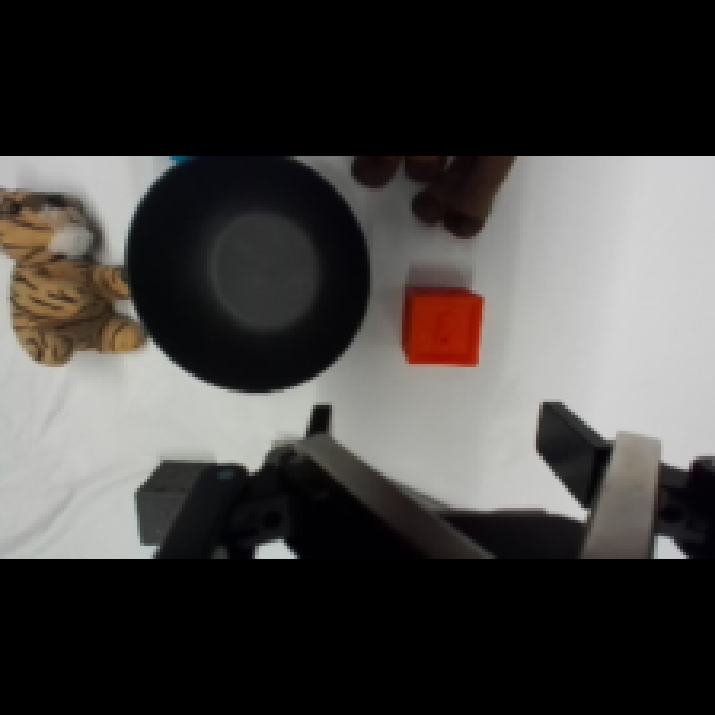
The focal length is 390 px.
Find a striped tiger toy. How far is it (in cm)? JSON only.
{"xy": [62, 295], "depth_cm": 27.5}
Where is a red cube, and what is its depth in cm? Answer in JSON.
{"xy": [442, 327], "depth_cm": 30.1}
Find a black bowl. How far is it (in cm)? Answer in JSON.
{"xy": [247, 272], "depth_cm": 33.4}
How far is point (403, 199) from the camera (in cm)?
31.9
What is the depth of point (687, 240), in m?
0.33
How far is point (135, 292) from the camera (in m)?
0.28
